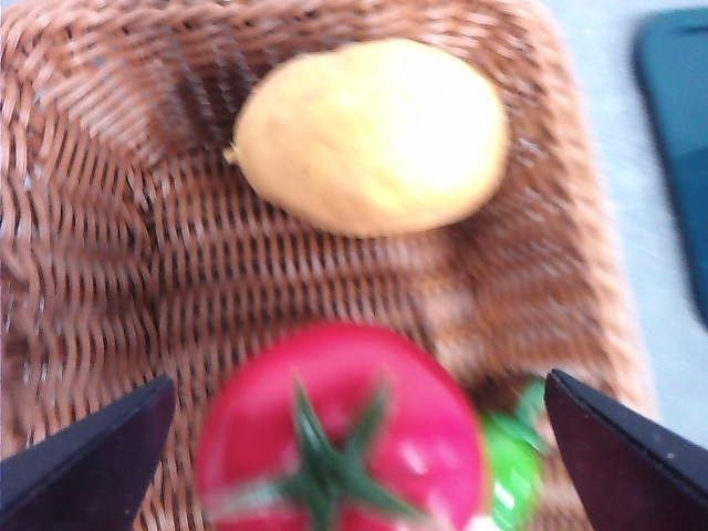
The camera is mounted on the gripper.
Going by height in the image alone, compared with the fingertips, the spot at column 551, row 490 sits lower.
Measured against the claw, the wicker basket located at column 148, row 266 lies left.
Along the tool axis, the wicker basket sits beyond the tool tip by 0.09 m.
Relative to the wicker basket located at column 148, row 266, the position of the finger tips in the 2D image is lower.
